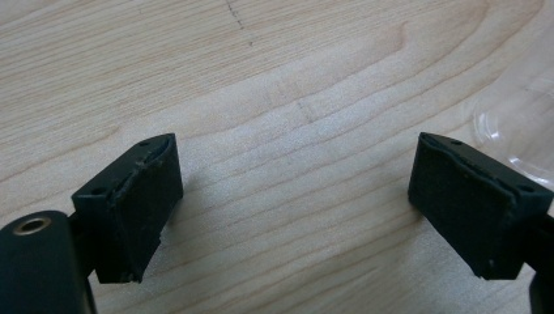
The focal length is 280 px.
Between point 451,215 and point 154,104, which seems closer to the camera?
point 451,215

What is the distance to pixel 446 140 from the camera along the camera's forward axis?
3.23 inches

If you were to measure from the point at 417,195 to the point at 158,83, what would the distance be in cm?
10.9

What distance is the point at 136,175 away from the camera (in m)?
0.069

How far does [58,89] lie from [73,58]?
0.017 meters

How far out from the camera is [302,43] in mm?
129

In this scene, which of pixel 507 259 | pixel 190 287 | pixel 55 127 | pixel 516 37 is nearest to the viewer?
pixel 507 259

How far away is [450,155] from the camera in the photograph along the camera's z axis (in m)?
0.074

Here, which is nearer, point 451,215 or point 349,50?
point 451,215

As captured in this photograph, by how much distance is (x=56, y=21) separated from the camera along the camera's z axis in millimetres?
133

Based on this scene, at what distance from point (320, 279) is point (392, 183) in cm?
4.2

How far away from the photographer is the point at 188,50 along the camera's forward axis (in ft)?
0.414

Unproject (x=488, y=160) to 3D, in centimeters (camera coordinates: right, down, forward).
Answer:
(5.3, 0.1, 7.1)

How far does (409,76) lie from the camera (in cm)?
12.2

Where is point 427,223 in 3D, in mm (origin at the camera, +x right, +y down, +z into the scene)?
(52, 23, 97)

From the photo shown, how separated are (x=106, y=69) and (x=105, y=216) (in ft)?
0.284

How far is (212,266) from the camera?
0.091 metres
